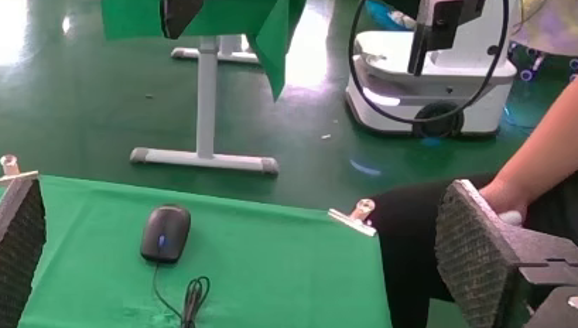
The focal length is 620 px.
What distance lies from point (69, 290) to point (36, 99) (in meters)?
2.244

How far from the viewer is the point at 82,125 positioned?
8.514ft

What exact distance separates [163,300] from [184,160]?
1.599 m

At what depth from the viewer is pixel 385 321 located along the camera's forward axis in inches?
30.29

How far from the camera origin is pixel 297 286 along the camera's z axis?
0.796m

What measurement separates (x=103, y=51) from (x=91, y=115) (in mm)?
674

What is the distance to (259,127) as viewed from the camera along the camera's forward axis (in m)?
2.621

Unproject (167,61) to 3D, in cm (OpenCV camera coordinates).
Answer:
(-64.8, -54.0, 319.1)

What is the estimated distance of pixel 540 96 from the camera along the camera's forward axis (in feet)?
10.366

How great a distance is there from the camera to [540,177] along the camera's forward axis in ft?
2.791

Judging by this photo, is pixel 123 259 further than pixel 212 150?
No

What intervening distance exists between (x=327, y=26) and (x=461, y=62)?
4.209ft

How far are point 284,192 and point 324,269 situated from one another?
1432 millimetres

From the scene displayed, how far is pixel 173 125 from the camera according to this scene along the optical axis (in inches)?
105.40

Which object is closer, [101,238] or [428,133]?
[101,238]

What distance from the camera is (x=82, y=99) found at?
2778mm

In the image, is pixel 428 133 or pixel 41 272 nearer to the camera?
pixel 41 272

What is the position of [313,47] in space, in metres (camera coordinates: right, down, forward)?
(0.114, -0.629, 3.377)

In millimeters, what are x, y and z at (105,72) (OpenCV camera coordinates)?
(-933, -461, 3015)

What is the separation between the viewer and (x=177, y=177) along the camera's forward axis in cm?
225.8

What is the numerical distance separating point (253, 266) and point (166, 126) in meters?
1.928
